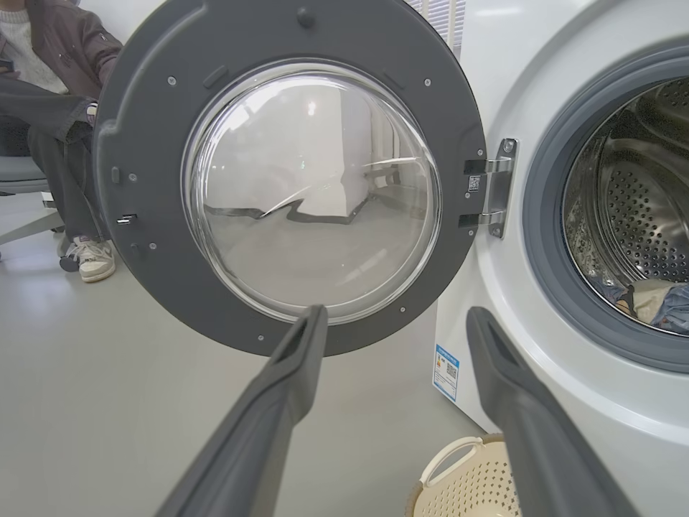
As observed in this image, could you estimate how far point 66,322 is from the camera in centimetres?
114.4

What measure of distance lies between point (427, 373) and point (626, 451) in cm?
45.5

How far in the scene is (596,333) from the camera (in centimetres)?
40.4

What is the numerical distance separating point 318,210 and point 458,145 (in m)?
0.20

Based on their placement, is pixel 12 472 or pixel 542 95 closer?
pixel 542 95

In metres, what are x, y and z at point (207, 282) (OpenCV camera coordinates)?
(-0.166, 0.031, 0.446)

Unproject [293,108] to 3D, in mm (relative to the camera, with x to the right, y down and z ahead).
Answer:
(-51, -152, 374)

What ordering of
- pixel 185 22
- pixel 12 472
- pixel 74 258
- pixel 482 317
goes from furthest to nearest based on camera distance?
pixel 74 258, pixel 12 472, pixel 185 22, pixel 482 317

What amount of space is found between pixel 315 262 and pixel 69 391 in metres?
0.80

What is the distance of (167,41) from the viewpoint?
0.36 meters

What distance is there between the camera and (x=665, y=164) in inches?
22.55

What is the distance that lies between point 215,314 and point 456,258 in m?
0.34

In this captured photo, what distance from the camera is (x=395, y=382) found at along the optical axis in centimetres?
78.2

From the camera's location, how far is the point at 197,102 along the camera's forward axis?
38.2cm

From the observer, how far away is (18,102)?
4.654ft

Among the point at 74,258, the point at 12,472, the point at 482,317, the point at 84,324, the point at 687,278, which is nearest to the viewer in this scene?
the point at 482,317

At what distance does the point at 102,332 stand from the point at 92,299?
26.1 centimetres

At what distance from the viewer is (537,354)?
1.563 ft

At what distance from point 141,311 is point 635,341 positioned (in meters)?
1.28

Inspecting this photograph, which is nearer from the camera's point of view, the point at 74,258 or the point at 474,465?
the point at 474,465

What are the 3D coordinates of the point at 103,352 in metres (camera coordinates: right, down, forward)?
(-0.650, 0.257, 0.986)

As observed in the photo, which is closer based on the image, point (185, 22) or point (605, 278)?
point (185, 22)

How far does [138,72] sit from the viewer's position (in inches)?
14.51
